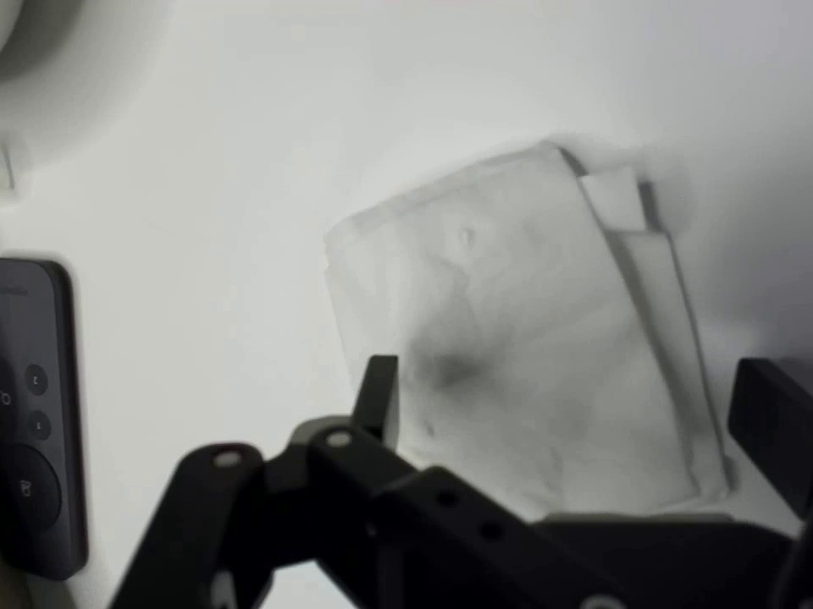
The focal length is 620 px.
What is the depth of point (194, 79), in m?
0.222
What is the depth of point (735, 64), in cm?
16.3
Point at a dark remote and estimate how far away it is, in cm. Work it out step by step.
Pixel: (29, 414)
Edge pixels: (21, 258), (42, 576)
Apparent size = sqrt((42 - 21)**2 + (576 - 258)**2) = 319 px
Physical size ~ 14.3 cm
Distance = focal length * physical size / apparent size = 620 * 14.3 / 319 = 27.8 cm
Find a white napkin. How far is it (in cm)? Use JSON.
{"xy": [524, 338], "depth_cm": 17.0}
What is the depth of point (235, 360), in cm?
23.5
